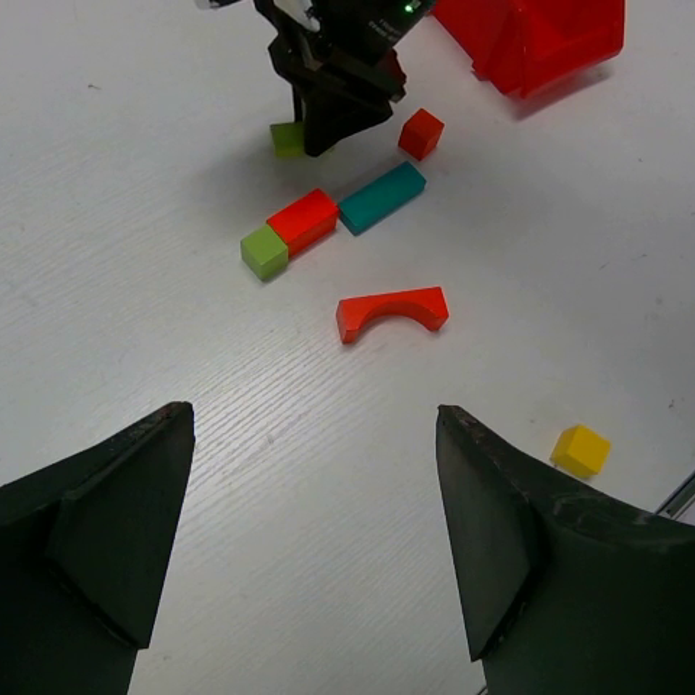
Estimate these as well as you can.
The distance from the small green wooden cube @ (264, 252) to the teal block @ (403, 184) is 13.2 cm.
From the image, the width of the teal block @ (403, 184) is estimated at 2.9 cm.
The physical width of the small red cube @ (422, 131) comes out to 3.0 cm.
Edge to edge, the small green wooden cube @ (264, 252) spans 2.9 cm.
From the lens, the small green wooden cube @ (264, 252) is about 40.2 cm away.
